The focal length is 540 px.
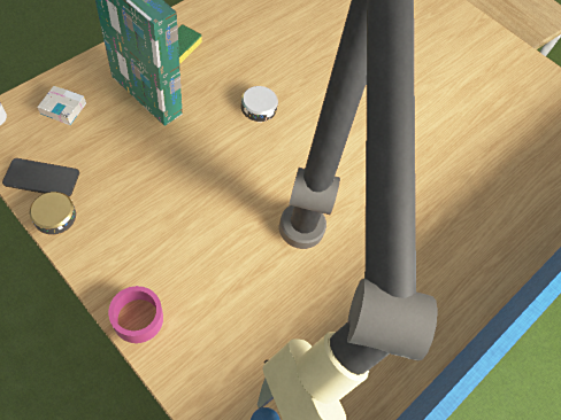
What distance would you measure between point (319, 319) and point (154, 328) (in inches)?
12.30

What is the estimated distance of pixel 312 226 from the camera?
1.08m

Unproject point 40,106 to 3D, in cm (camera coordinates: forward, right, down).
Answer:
(118.7, -53.3, -23.2)

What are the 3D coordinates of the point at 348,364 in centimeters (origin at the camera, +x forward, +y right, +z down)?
(60.8, 7.6, 17.2)

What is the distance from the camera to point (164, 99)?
45.65 inches

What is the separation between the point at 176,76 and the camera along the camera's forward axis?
1135 millimetres

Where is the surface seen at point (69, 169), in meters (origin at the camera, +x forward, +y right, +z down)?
(1.137, -0.449, -0.087)

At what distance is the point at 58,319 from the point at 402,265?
4.450 ft

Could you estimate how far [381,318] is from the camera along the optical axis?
571mm

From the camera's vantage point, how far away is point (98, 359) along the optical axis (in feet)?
5.23

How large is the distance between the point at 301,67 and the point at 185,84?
0.964ft

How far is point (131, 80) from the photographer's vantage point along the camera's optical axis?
1.21 m

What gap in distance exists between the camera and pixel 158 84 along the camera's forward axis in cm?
111.8

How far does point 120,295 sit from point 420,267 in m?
0.60

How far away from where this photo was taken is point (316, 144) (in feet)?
2.98

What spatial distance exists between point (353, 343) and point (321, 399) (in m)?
0.09

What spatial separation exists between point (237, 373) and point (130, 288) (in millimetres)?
250

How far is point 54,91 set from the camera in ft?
3.97
